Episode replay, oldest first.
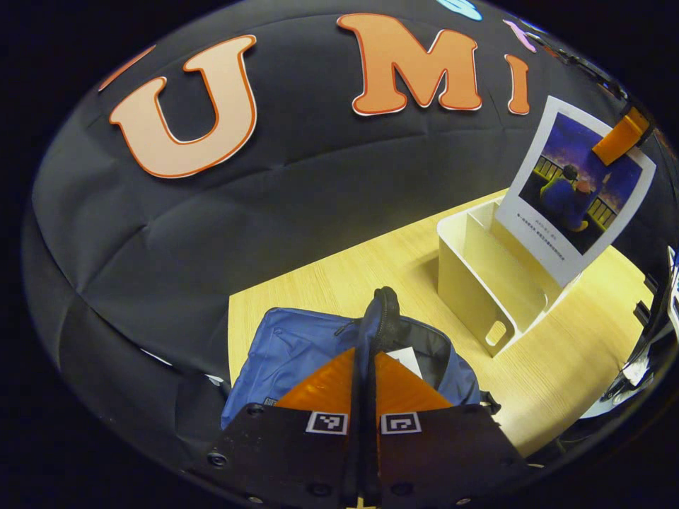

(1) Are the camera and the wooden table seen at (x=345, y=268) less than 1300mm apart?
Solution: yes
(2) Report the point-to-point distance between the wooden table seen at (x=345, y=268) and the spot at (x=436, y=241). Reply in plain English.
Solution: It's about 267mm.
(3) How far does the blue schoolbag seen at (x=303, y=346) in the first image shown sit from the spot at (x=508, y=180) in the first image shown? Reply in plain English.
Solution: Around 904mm, point to point.
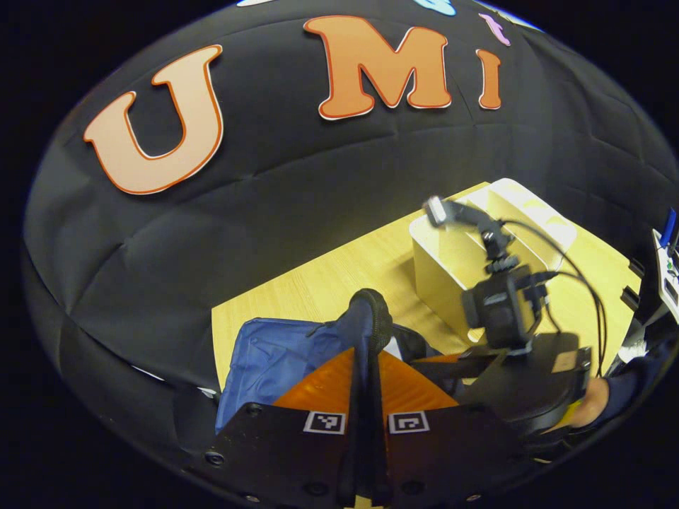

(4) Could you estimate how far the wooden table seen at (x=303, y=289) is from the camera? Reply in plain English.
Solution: It's roughly 571mm from the lens.
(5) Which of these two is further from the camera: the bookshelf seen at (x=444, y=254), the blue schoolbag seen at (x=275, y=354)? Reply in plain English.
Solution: Probably the bookshelf.
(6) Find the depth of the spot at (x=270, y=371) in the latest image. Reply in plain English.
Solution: Roughly 318mm from the viewpoint.
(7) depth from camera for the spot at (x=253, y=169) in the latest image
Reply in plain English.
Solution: Estimated at 391mm.
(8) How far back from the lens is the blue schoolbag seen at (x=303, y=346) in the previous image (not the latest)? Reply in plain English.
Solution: The blue schoolbag seen at (x=303, y=346) in the previous image (not the latest) sits about 350mm away.
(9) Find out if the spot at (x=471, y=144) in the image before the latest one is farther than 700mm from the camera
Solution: no
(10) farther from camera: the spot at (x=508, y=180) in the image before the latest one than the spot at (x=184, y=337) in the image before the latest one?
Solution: yes
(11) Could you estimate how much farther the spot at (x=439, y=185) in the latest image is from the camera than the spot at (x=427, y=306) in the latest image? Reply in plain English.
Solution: Just about 191mm.
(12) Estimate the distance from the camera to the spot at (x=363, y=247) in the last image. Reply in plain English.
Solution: 630mm.
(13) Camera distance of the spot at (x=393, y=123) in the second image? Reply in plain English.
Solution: The camera is 424mm from the spot at (x=393, y=123) in the second image.
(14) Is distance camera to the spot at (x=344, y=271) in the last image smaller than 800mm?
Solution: yes
